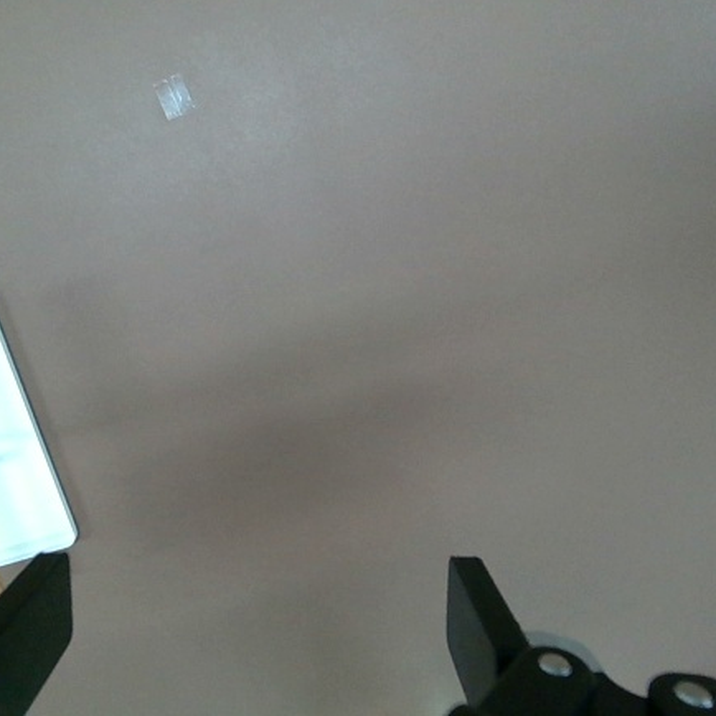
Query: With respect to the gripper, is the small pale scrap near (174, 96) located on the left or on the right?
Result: Left.
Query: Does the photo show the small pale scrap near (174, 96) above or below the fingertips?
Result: Above.
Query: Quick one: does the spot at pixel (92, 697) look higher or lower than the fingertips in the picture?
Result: Lower.
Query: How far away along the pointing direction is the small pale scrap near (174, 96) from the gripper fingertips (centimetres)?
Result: About 36.0 cm.
